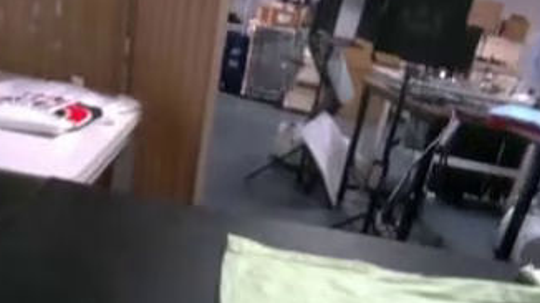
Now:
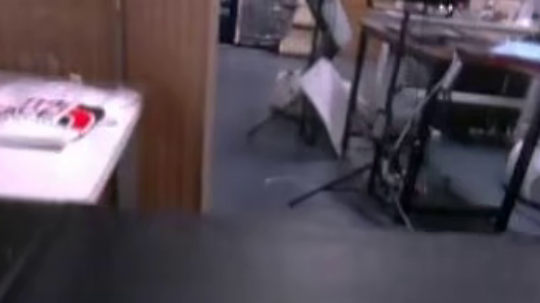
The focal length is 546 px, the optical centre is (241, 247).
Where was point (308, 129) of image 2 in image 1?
[305, 179]
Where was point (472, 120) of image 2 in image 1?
[467, 186]
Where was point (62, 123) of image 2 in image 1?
[57, 114]
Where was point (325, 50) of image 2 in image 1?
[327, 105]
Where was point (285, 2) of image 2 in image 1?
[292, 58]
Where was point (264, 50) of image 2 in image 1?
[268, 104]
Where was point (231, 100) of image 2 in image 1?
[231, 145]
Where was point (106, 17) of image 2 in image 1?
[116, 35]
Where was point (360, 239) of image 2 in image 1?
[350, 242]
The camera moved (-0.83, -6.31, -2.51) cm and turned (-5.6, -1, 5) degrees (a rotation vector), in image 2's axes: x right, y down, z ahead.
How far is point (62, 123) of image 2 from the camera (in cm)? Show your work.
Match in image 1: (57, 114)
Lens distortion: small
Without the rotation = (57, 114) rotated by (5.6, 1, -5) degrees = (49, 74)
Disparity in y = 74 - 123 = -49 px
Pixels from centre = 74 - 247 = -173 px
Depth = (focal length * move down - pixels from centre * move ahead) / disparity = (546 * (-6.31) - (-173) * (-2.51)) / (-49) = (-3445.26 - 434.23) / (-49) = -3879.49 / (-49) = 79.2 cm
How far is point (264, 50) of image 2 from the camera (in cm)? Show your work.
Match in image 1: (268, 104)
Lens distortion: small
Without the rotation = (268, 104) rotated by (5.6, 1, -5) degrees = (263, 43)
Disparity in y = 43 - 50 = -7 px, too small to triangulate
Depth by eye: about 602.3 cm
